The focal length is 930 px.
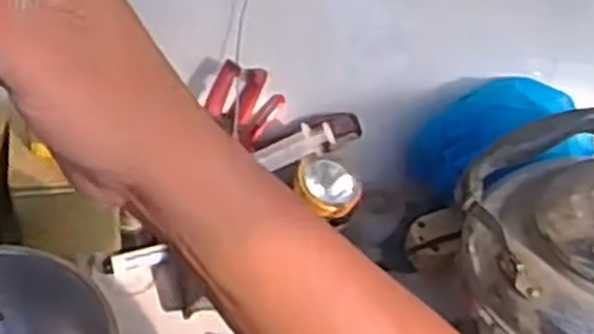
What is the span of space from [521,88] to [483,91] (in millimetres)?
34

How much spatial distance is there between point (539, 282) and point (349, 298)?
321 millimetres

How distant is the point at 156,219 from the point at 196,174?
1.09 inches

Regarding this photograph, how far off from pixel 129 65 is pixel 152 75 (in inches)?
0.41

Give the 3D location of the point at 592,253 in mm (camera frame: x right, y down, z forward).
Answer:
(203, 60, 650)

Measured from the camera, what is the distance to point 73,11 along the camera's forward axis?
301 millimetres

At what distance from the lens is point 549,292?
654mm

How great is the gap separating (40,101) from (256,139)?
55.1 centimetres

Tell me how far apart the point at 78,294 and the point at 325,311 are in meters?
0.389

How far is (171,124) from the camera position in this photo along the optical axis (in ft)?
1.060

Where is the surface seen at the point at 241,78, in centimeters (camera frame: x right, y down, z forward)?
(-5.0, -8.0, 82.8)

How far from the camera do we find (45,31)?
0.949 ft

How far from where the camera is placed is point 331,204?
2.666 feet

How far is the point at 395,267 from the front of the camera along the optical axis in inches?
34.00

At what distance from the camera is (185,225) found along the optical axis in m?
0.346

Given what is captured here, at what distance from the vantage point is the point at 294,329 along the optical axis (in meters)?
0.373

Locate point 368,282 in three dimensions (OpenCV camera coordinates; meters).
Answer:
(0.029, 0.047, 0.377)

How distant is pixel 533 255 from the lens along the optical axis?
0.662m
